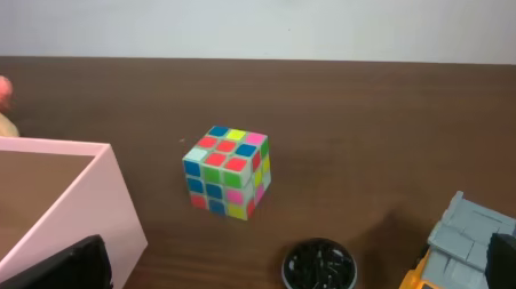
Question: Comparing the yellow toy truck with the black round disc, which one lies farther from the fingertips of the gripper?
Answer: black round disc

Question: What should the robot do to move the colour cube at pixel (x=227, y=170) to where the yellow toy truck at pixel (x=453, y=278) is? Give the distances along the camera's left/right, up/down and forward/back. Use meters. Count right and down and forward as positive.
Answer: [0.138, 0.044, -0.104]

